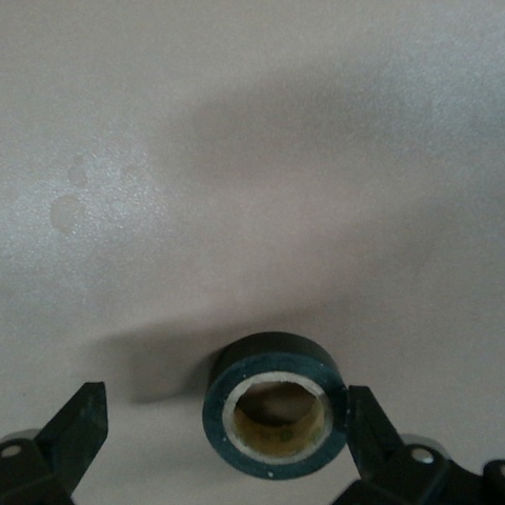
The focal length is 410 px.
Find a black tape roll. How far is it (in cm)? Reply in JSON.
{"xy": [280, 446], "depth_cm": 15.5}
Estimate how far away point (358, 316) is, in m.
0.154
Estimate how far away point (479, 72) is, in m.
0.135
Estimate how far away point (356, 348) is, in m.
0.156
